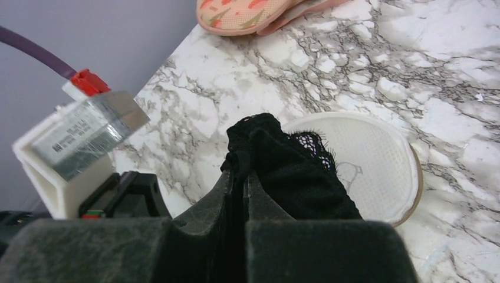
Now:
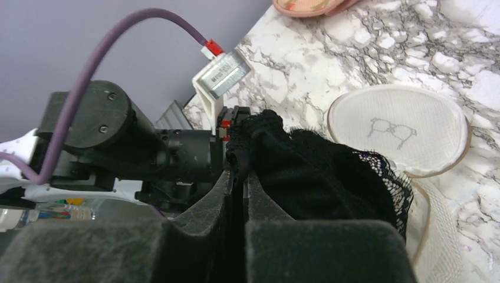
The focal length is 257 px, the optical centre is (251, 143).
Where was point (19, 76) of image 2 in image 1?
out of view
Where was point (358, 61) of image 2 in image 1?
[297, 87]
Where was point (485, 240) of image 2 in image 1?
out of view
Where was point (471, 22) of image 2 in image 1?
[412, 45]
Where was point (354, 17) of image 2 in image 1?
[289, 38]
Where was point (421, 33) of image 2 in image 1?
[362, 56]
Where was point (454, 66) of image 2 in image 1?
[401, 93]
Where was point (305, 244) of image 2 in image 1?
on the gripper
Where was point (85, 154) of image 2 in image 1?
moved
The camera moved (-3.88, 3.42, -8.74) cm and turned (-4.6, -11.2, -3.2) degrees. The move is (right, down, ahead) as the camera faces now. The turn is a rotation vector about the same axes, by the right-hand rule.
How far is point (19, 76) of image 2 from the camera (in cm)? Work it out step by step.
Same point in image 1: out of view, so can't triangulate
Depth ~ 46.0 cm
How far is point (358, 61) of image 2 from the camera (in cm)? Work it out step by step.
Same point in image 1: (297, 87)
Lens distortion: small
With the camera's turn undone = (297, 87) rotated by (4.6, 11.2, 3.2) degrees = (357, 65)
Parallax in y = 65 - 61 = 4 px, too small to triangulate
Depth ~ 42.1 cm
